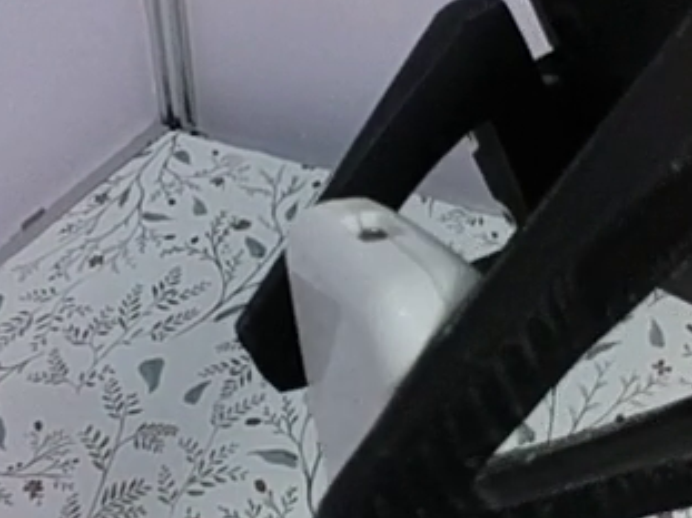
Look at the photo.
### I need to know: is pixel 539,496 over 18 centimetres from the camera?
nope

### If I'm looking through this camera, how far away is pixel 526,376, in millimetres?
around 72 millimetres

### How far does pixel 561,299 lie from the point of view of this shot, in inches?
around 2.8 inches

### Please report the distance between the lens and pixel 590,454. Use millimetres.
around 83 millimetres

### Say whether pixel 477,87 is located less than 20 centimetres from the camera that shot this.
yep

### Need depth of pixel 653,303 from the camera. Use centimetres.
around 55.8 centimetres

